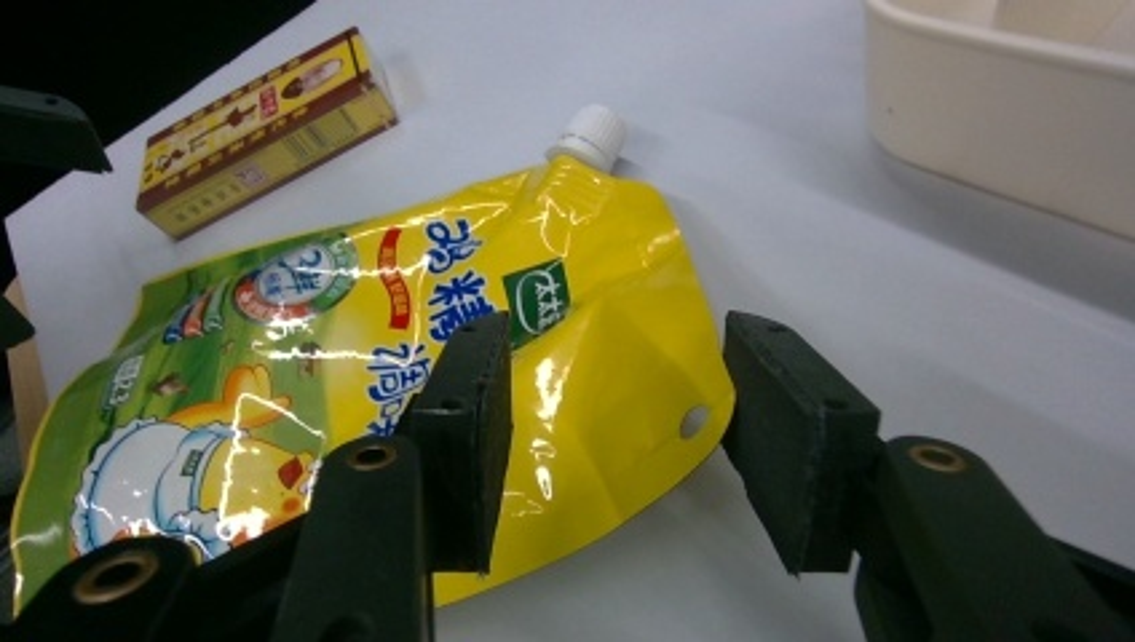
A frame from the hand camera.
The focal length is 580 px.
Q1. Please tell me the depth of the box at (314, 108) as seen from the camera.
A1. Around 9.9 in.

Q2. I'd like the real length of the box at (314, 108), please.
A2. About 4.7 in.

